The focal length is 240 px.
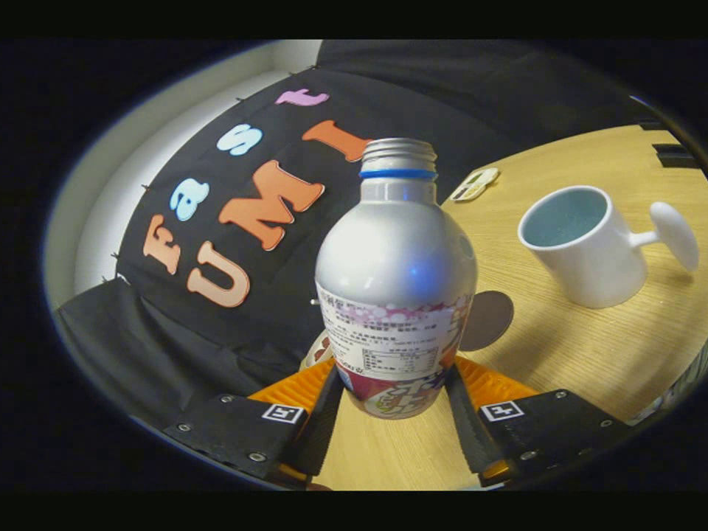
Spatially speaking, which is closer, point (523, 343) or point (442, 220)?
point (442, 220)

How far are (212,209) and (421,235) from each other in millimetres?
810

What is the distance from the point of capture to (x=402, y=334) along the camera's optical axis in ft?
0.261

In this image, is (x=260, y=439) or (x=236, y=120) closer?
(x=260, y=439)

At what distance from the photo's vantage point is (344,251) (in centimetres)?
8.2

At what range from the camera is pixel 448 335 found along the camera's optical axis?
0.277 ft

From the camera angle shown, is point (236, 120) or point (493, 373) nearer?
point (493, 373)

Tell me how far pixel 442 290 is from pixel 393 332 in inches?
0.95

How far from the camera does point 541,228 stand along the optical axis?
13.7 centimetres

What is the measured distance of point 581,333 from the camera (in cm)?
9.8

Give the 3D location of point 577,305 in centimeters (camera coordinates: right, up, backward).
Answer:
(15.5, -3.1, -11.3)

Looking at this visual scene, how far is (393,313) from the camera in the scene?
3.00 inches

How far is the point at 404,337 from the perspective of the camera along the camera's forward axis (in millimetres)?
80

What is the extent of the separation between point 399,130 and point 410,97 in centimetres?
15.2

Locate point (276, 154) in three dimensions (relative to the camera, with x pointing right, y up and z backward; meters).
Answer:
(-0.249, 0.389, -0.645)

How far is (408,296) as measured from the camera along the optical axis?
0.073 metres

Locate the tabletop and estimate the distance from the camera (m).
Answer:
(571,354), 0.096 m

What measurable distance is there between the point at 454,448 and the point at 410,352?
0.453ft
